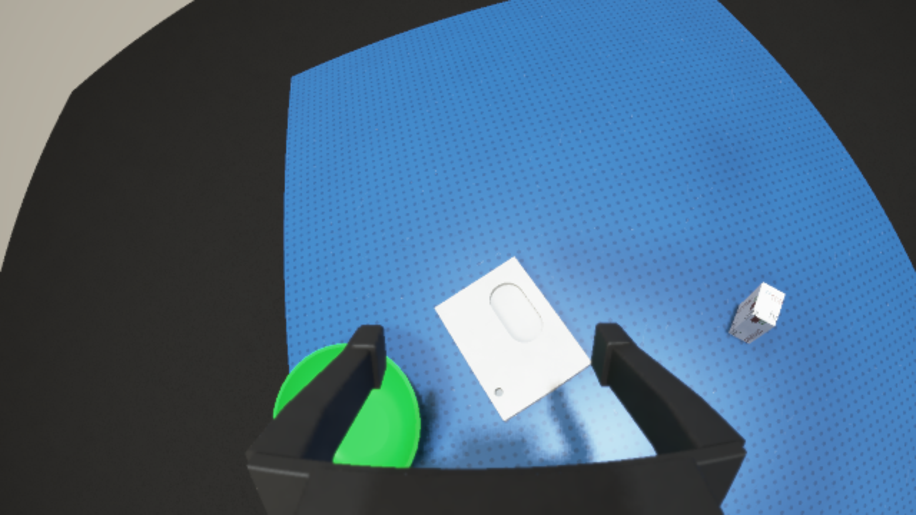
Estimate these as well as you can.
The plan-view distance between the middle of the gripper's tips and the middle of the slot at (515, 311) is 7.5cm.
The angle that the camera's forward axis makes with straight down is 28 deg.
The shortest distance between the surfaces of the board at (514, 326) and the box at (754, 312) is 12.8cm.
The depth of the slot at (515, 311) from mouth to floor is 0.6cm.
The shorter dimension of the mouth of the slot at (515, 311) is 3.1cm.
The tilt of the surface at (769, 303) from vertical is 90 deg.
